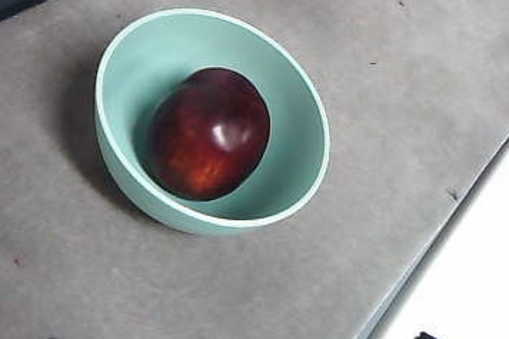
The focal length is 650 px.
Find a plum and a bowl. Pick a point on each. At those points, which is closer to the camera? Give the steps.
Plum: pixel (208, 133), depth ≈ 30.8 cm
Bowl: pixel (303, 112), depth ≈ 34.6 cm
Comparison: 30.8 < 34.6
Answer: plum
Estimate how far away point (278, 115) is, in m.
0.356
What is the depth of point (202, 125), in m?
0.308
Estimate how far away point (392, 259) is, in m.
0.386
